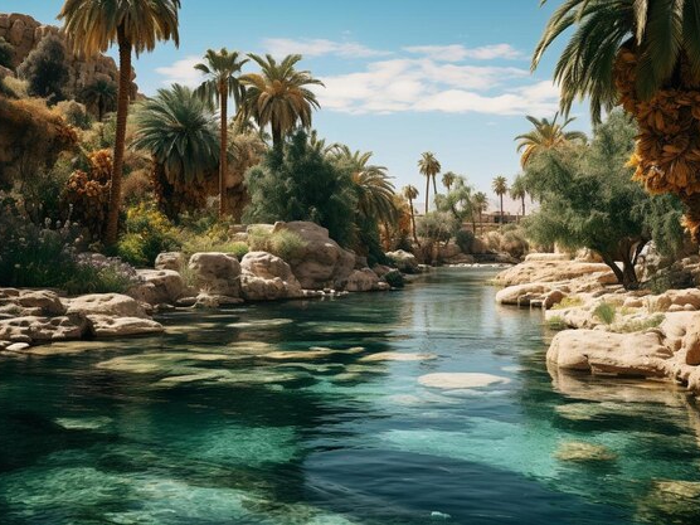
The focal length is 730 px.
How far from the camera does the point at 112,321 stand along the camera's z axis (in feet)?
63.0

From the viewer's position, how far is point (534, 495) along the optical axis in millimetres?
7358

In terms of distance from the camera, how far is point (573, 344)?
1467 cm

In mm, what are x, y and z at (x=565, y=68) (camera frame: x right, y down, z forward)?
(4928, -4425, 16605)

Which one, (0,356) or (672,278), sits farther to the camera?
(672,278)

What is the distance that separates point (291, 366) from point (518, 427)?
20.0 ft

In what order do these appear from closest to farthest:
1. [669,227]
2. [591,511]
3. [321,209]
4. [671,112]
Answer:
1. [591,511]
2. [671,112]
3. [669,227]
4. [321,209]

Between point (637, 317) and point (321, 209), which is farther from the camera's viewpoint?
point (321, 209)

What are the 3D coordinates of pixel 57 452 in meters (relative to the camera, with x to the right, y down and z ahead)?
(-3.46, 2.25, 8.67)

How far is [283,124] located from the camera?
44.0 m

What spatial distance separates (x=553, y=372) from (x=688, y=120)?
573 cm

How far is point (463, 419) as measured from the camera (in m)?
10.6

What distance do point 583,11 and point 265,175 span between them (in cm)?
3182

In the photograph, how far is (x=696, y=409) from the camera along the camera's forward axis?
10.9 m

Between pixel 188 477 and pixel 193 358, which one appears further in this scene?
pixel 193 358

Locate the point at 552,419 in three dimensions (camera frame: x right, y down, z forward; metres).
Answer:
(2.94, 2.29, 10.57)

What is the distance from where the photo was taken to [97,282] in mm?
22892

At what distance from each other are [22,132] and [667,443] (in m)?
28.2

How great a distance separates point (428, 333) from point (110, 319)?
8856 mm

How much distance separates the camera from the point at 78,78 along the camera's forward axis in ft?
213

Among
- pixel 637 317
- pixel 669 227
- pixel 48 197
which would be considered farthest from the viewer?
pixel 48 197

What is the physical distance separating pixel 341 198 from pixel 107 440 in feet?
118

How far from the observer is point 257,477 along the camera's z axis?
7.96 meters
